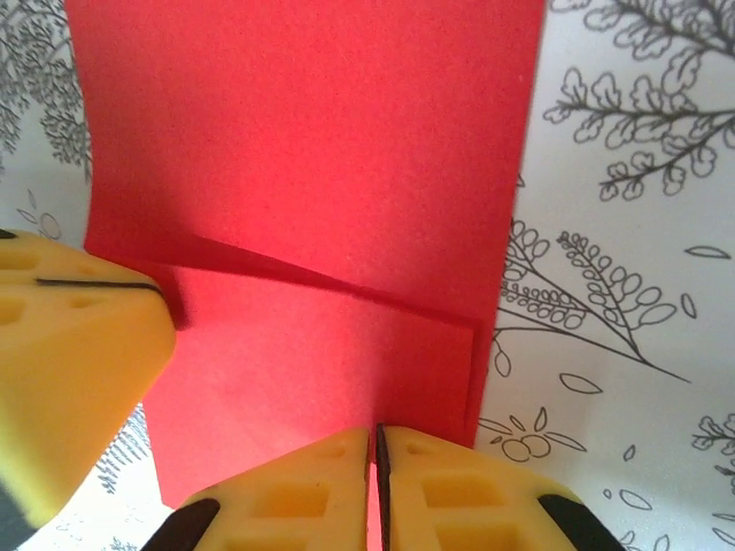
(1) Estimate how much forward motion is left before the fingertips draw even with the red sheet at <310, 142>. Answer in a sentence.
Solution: Along where the gripper points, the separation between its tips and the red sheet at <310, 142> is 1.2cm.
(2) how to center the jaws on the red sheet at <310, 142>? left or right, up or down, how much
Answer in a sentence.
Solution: To line the gripper up with the red sheet at <310, 142>, it should move 1.2cm to the left and 5.9cm up.
